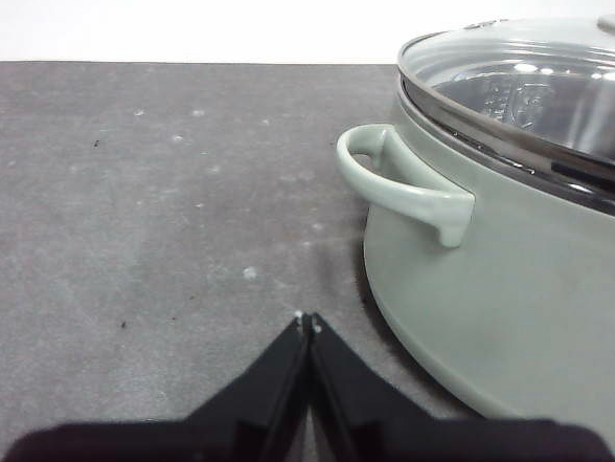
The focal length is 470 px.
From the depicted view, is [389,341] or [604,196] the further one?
[389,341]

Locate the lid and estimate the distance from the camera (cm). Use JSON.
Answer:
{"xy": [530, 86], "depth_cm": 31.8}

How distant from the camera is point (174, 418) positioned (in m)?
0.232

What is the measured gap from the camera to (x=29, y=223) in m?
0.359

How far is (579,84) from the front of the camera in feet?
1.047

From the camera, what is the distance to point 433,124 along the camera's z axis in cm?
19.7

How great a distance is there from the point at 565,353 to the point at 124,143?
1.418 ft

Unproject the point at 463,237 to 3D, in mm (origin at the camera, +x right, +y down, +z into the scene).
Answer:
(63, 3, 191)

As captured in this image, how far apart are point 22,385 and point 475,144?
246 mm

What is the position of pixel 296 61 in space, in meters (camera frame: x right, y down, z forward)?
(-0.017, -0.264, 0.742)

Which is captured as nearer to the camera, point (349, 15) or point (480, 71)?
point (480, 71)

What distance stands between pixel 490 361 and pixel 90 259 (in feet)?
0.859

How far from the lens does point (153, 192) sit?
0.405 meters

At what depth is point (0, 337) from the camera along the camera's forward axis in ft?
0.883

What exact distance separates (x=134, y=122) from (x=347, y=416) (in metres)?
0.510

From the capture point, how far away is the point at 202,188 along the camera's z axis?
41.5cm

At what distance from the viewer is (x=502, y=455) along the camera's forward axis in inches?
2.06

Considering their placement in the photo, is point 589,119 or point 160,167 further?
point 160,167
